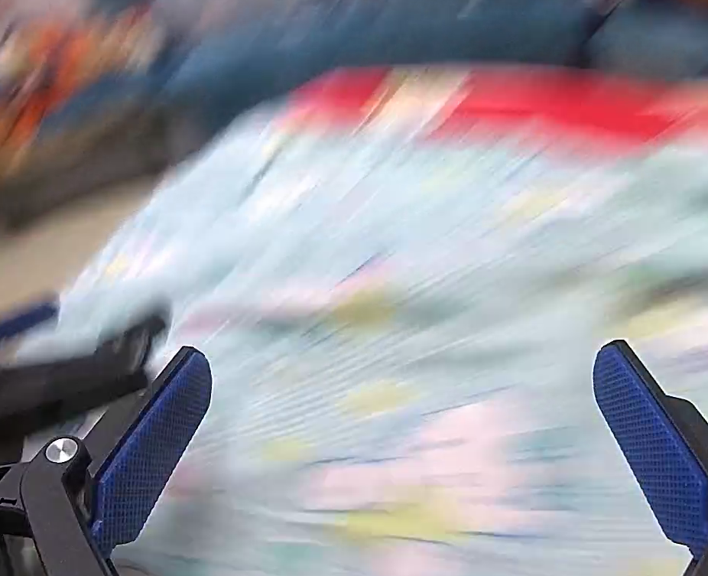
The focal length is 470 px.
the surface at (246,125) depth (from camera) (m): 0.56
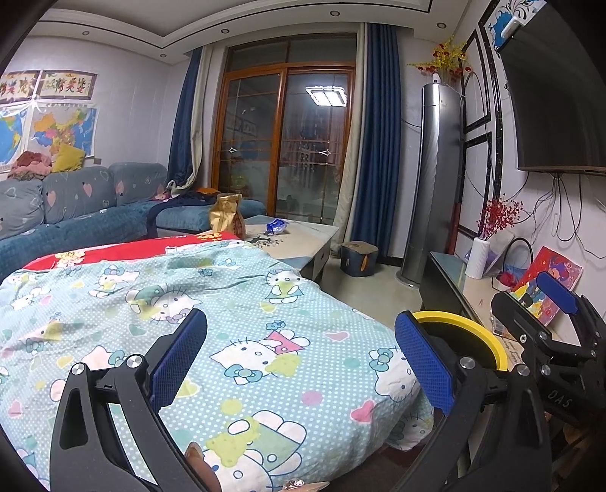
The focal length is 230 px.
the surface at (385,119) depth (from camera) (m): 1.81
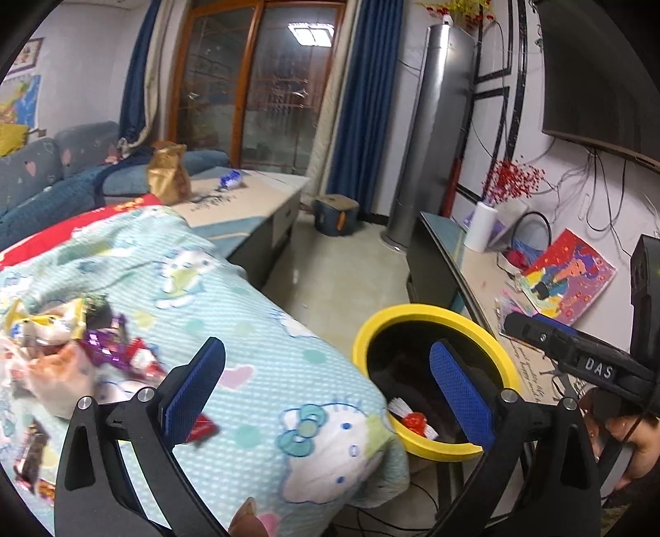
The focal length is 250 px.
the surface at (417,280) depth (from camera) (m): 1.15
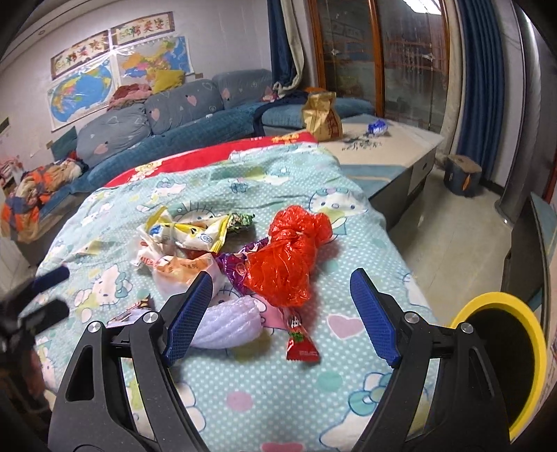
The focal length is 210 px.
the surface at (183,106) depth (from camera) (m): 2.11
